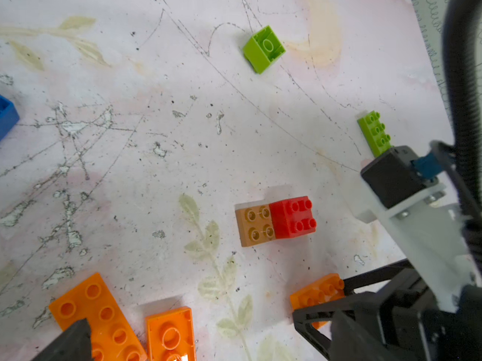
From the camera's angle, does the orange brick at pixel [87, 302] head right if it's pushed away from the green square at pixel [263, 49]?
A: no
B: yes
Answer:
A: no
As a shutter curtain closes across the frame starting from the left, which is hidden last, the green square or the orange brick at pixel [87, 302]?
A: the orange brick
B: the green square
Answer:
B: the green square
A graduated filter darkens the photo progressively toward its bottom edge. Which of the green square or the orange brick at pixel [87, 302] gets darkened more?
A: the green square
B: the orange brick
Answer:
B: the orange brick
